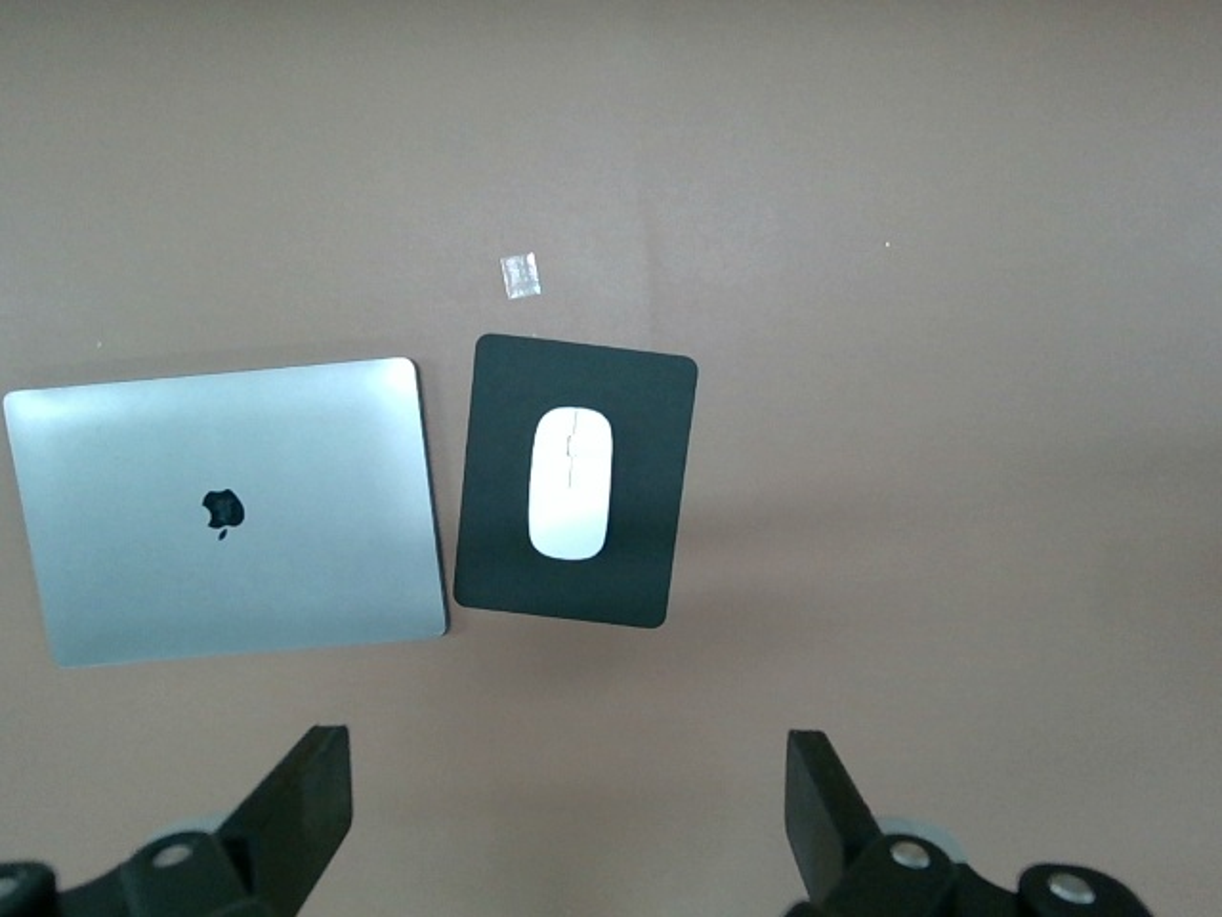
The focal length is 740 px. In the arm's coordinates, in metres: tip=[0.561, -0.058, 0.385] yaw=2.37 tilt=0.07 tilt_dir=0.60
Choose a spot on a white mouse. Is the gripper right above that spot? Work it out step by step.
White mouse: at (571, 486)
Spot straight below the gripper: (610, 469)
Offset right in the picture ~ -0.029 m
Offset up in the picture ~ -0.012 m
Picture right, in the arm's axes = (cos(yaw), sin(yaw)) = (cos(2.37), sin(2.37)) = (-0.717, 0.697)
Picture up, in the arm's axes = (-sin(yaw), cos(yaw)) = (-0.697, -0.717)
Move = offset right * picture right + offset up * picture up = -0.029 * (-0.717, 0.697) + (-0.012) * (-0.697, -0.717) = (0.029, -0.012) m
Target = tip + move = (0.561, -0.058) + (0.029, -0.012) = (0.590, -0.070) m
Length of the move = sqrt(0.029**2 + (-0.012)**2) = 0.031 m
Lined up (within 0.02 m)? 0.031 >= 0.02, so no
